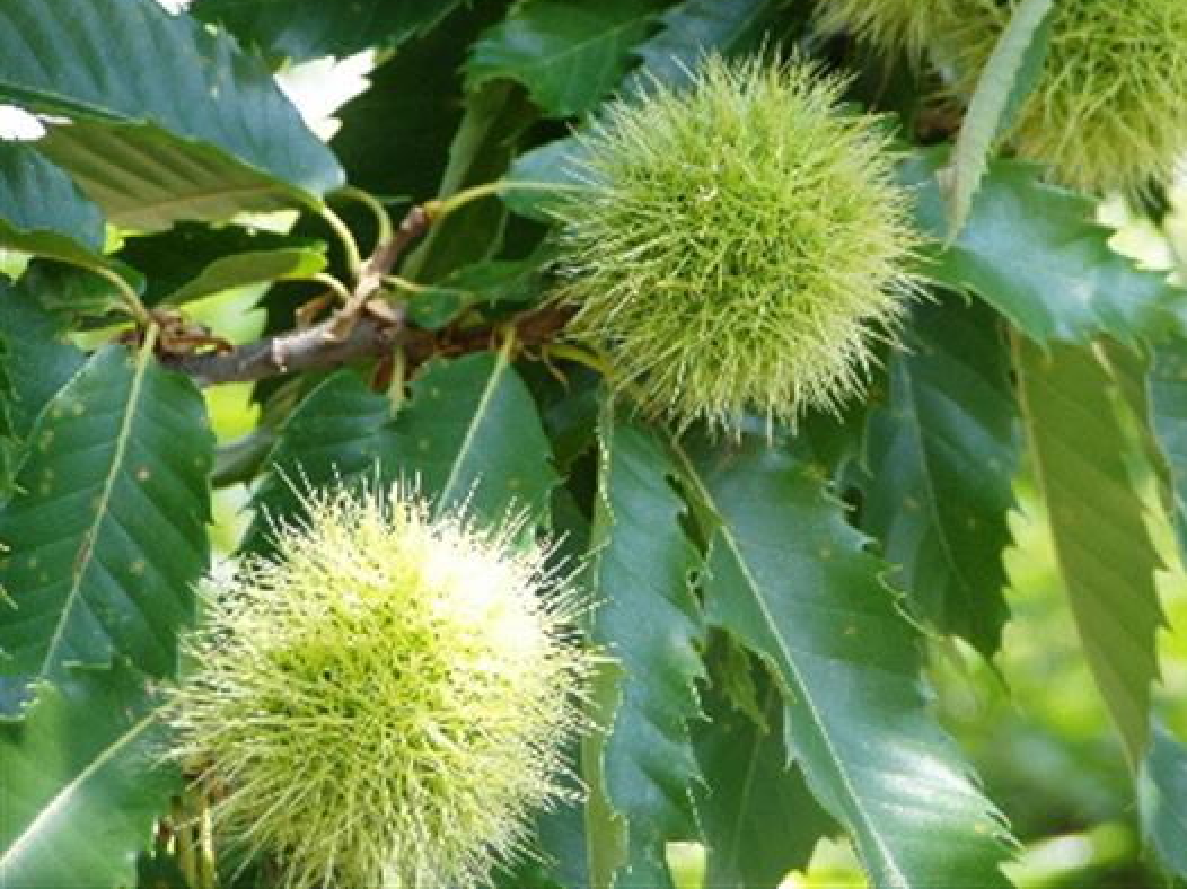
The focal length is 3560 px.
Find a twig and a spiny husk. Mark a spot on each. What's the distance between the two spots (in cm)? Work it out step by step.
Twig: at (366, 346), depth ~ 62.5 cm
Spiny husk: at (736, 244), depth ~ 59.1 cm
Offset across the image ~ 6.7 cm
Depth offset = 62.5 - 59.1 = 3.4 cm
Total distance = sqrt(offset across the image**2 + depth offset**2) = sqrt(6.7**2 + 3.4**2) = 7.5 cm
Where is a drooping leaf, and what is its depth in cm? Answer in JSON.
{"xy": [646, 637], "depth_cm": 58.0}
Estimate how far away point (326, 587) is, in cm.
53.3
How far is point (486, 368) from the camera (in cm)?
61.5
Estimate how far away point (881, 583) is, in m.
0.603
